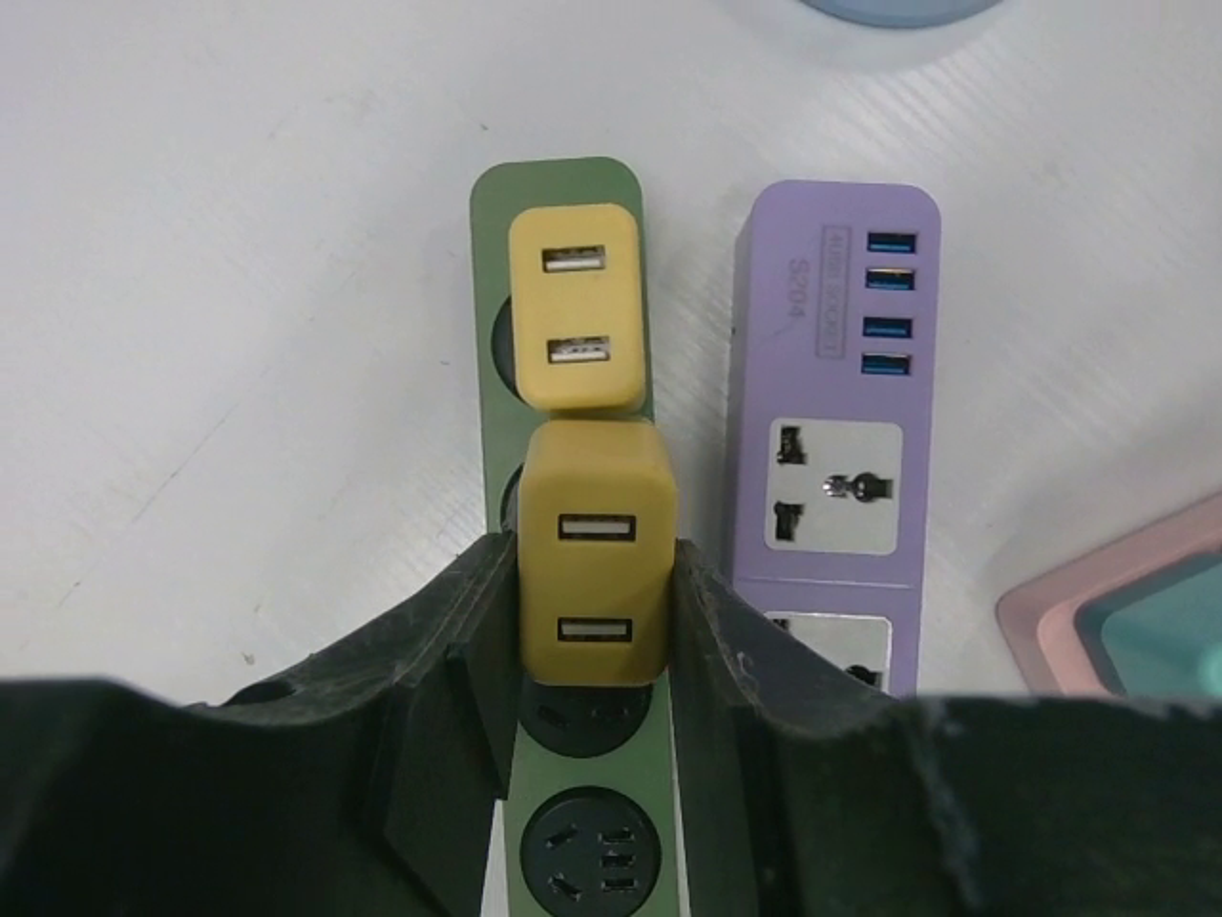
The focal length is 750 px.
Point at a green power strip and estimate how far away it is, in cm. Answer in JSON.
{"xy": [596, 849], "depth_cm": 19.2}
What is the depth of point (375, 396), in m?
0.22
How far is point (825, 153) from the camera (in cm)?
21.7
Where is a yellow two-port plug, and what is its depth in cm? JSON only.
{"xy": [596, 570], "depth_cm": 12.1}
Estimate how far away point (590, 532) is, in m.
0.12
